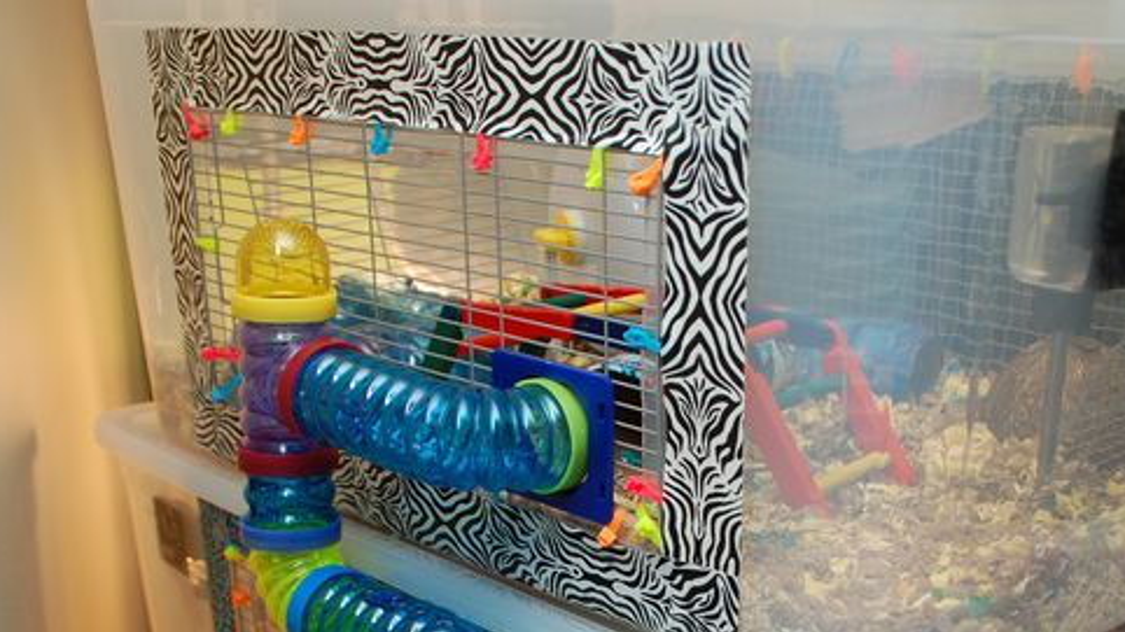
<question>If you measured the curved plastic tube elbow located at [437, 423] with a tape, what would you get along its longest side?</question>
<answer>approx. 0.19 m</answer>
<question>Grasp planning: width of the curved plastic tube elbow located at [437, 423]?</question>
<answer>approx. 0.06 m</answer>
